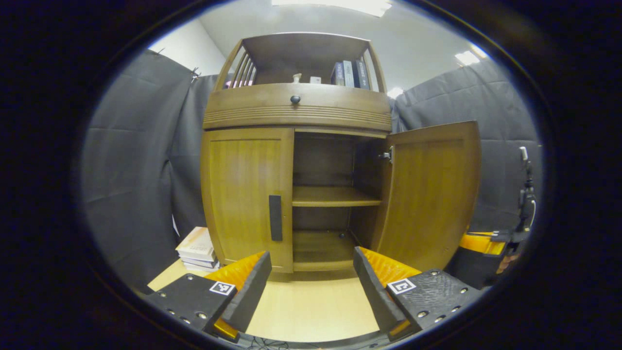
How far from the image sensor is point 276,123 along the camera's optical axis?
38.8 cm

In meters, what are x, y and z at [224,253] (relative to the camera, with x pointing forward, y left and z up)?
(0.438, 0.311, -0.315)

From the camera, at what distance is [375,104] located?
0.396m

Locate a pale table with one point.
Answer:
[311,306]

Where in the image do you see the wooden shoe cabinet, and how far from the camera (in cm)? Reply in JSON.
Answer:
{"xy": [296, 116], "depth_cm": 38.8}

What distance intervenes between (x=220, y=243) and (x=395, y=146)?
0.668 meters

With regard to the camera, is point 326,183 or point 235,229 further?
point 326,183

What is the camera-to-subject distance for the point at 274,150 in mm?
398

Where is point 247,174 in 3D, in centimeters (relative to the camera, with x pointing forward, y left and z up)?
(40.3, 17.4, 0.9)

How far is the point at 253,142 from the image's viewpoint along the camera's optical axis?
390mm

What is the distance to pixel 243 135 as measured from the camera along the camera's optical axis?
1.263ft

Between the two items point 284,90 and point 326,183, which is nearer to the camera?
point 284,90

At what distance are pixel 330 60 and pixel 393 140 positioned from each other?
532 millimetres

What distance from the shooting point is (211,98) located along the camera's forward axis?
1.183 ft

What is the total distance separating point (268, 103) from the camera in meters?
0.379

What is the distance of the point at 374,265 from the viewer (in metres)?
0.098

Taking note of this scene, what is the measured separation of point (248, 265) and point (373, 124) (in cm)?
46.3

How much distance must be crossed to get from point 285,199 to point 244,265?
0.319 m
